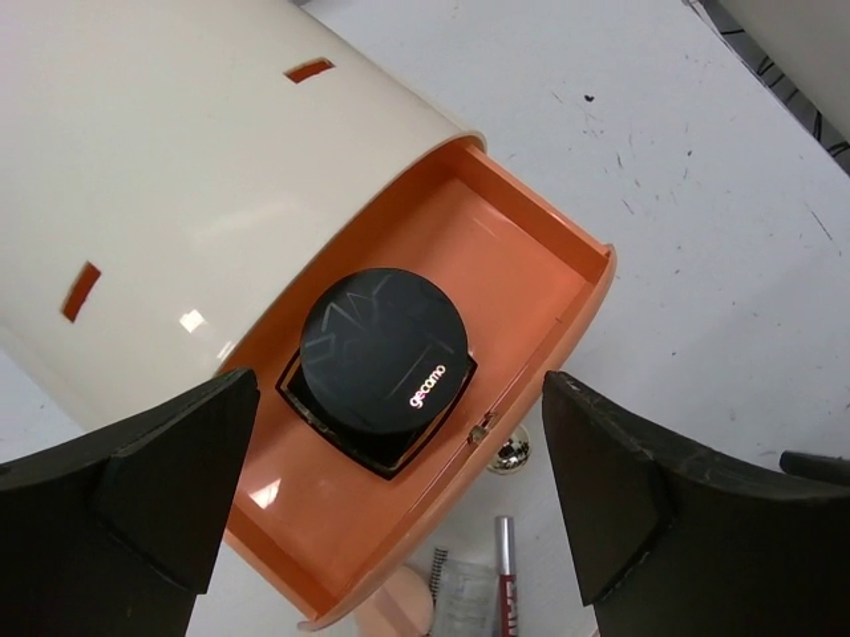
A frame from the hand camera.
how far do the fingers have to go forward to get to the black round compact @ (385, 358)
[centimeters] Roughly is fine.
3 centimeters.

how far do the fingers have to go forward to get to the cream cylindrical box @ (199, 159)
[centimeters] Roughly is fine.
7 centimeters.

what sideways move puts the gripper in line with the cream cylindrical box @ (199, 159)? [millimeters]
67 millimeters to the left.

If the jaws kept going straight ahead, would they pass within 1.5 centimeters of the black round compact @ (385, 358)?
Nope.

